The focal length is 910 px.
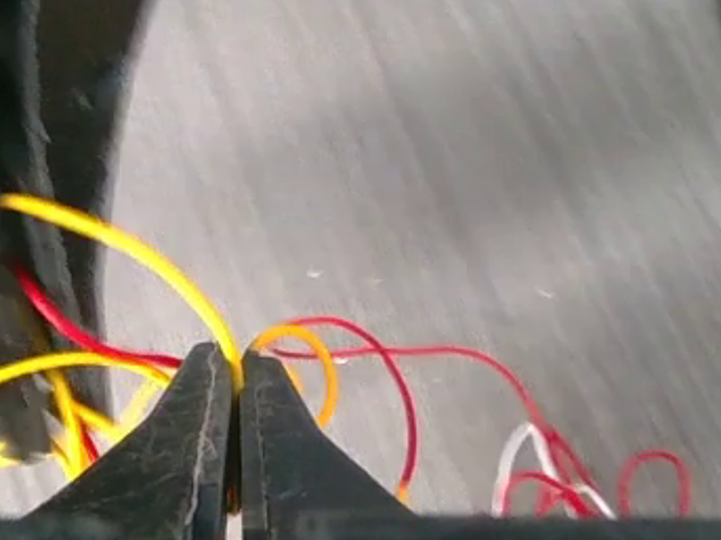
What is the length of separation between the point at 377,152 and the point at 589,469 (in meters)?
0.137

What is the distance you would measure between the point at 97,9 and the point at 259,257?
0.830 feet

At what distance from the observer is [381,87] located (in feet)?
1.155

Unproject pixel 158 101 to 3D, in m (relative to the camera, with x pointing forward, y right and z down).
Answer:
(0.373, -0.085, -0.070)

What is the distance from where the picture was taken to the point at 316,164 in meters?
0.354

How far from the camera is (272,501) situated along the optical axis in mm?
84

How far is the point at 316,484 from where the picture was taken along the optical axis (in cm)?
9.0

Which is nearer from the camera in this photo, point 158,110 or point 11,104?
point 11,104

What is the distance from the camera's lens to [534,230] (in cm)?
33.4

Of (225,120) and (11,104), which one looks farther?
(225,120)

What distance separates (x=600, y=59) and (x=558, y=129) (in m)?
0.028

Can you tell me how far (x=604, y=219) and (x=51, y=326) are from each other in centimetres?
22.9

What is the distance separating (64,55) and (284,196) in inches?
9.75

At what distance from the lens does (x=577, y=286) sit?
32.8 cm

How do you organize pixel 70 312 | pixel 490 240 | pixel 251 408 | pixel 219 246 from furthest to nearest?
1. pixel 219 246
2. pixel 490 240
3. pixel 70 312
4. pixel 251 408

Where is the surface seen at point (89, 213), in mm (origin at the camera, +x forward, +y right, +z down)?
(136, -42, -9)

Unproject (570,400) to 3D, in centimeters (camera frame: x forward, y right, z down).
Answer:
(32.5, 7.1, 4.5)

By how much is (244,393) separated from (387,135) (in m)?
0.240

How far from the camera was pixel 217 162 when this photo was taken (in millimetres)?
364

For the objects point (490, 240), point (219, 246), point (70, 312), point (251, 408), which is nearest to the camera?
point (251, 408)

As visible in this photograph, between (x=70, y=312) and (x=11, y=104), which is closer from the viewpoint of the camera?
(x=11, y=104)

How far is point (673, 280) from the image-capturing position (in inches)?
12.67

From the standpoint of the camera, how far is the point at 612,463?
320mm
